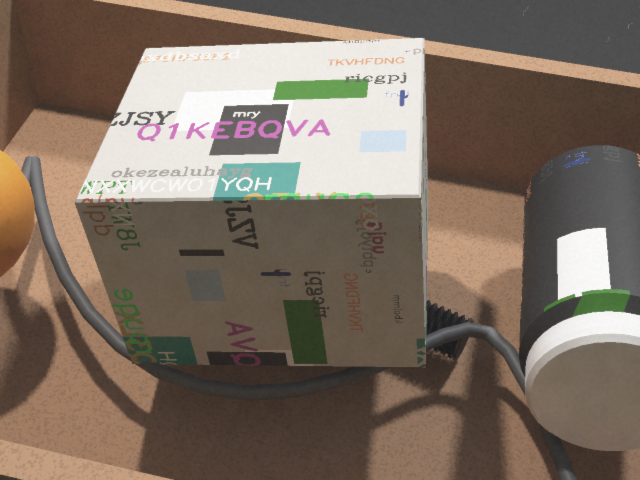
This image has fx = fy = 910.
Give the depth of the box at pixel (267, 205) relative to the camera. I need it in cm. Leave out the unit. 29.1
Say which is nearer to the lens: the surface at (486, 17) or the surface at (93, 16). surface at (93, 16)
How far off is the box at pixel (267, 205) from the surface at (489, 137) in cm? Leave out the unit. 19.6
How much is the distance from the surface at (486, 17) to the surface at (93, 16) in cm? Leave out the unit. 25.9
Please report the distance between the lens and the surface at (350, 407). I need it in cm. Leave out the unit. 37.5
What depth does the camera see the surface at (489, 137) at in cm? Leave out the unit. 45.3
